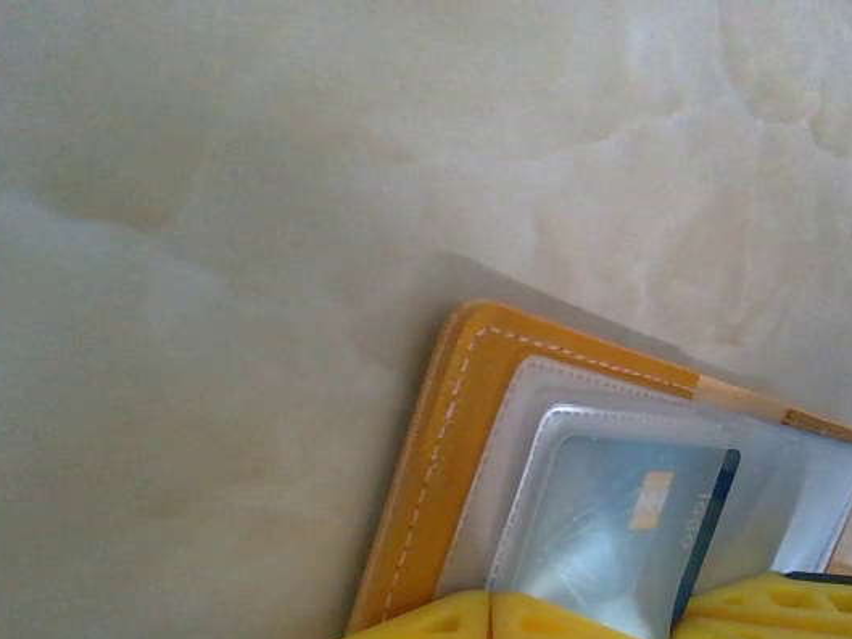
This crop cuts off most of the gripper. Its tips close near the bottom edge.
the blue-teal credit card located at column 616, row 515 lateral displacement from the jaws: 0.8 inches right
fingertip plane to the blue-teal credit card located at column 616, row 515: 0.7 inches
